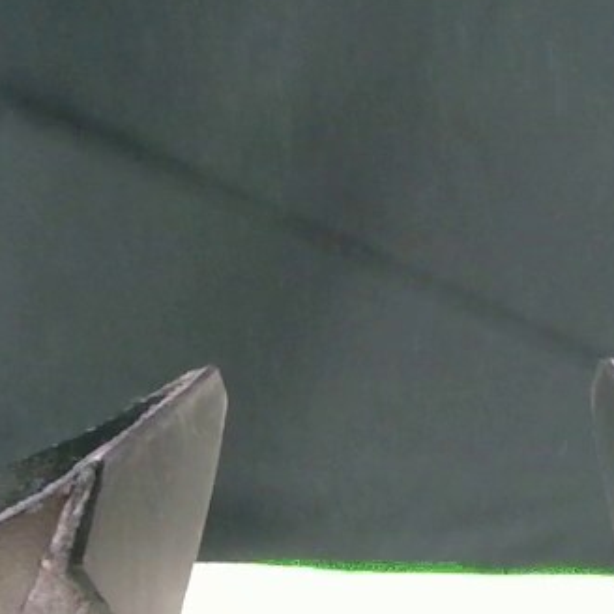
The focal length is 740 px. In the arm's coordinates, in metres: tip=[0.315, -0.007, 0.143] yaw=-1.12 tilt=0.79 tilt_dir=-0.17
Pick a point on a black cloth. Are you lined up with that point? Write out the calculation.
Black cloth: pixel (395, 131)
Going straight down, the gripper lands at: (221, 263)
Error right in the image ≈ 0.070 m
Error up in the image ≈ 0.043 m
Image right, in the arm's axes = (cos(yaw), sin(yaw)) = (cos(-1.12), sin(-1.12)) = (0.436, -0.900)
Image up, in the arm's axes = (-sin(yaw), cos(yaw)) = (0.900, 0.436)
Move = error right · image right + error up · image up = 0.070 · (0.436, -0.900) + 0.043 · (0.900, 0.436) = (0.069, -0.044) m
Goal = tip + move = (0.315, -0.007) + (0.069, -0.044) = (0.384, -0.051) m
Distance to move = √(0.069² + (-0.044)²) = 0.082 m
Lined up (within 0.02 m)? 0.082 ≥ 0.02, so no
